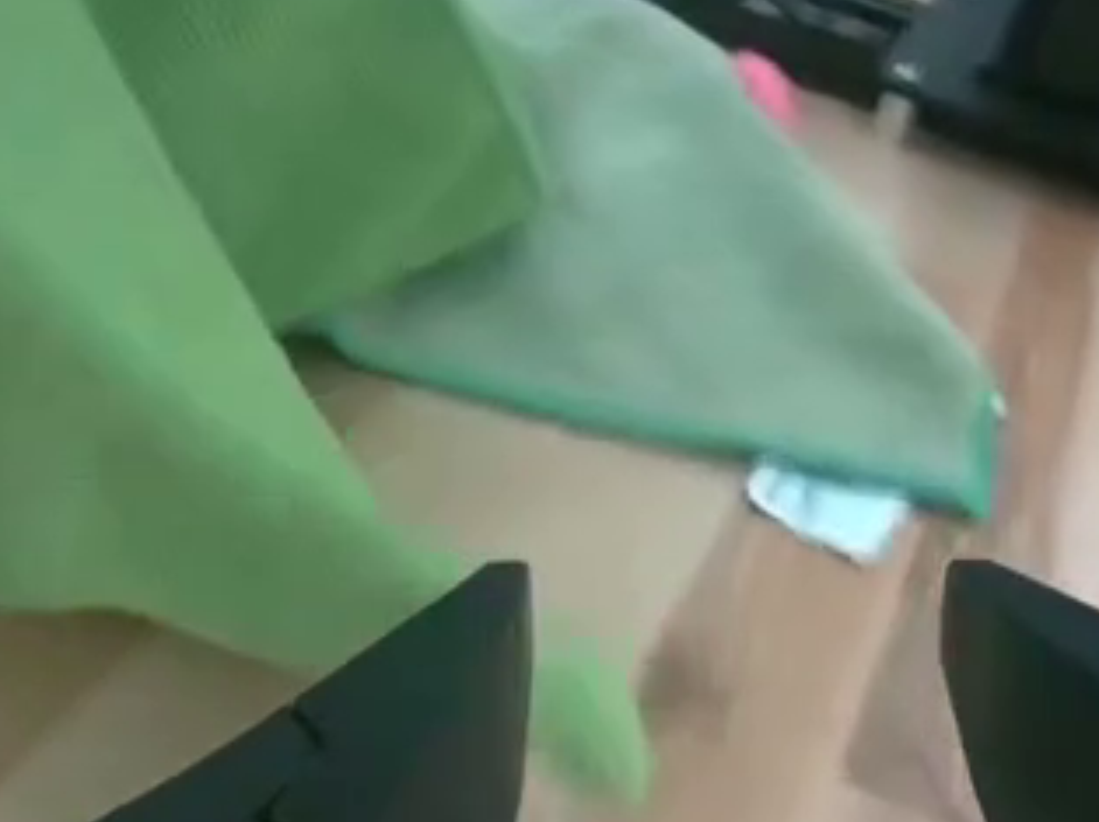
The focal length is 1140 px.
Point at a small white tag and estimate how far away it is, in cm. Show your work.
Pixel: (841, 515)
Edge pixels: (751, 486), (890, 532)
Span in pixels = sqrt((890 - 751)^2 + (532 - 486)^2) = 146 px
Actual span: about 3.5 cm
Distance from the camera = focal length * actual span / span in pixels = 1140 * 3.5 / 146 = 27.3 cm
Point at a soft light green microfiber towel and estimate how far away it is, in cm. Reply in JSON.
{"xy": [691, 313], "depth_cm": 30.4}
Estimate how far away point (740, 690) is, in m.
0.230
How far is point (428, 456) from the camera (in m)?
0.266
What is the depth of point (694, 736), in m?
0.220
